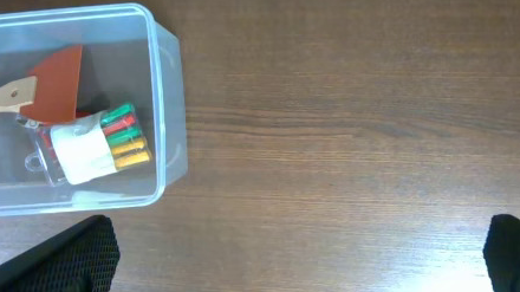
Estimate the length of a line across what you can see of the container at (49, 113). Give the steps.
Real span ≈ 18.7 cm
Edge pixels: (42, 11), (56, 212)
Apparent span = √((56 - 42)² + (212 - 11)²) = 201 px
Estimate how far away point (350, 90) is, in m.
0.43
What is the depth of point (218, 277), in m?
0.44
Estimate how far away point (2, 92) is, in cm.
43.3
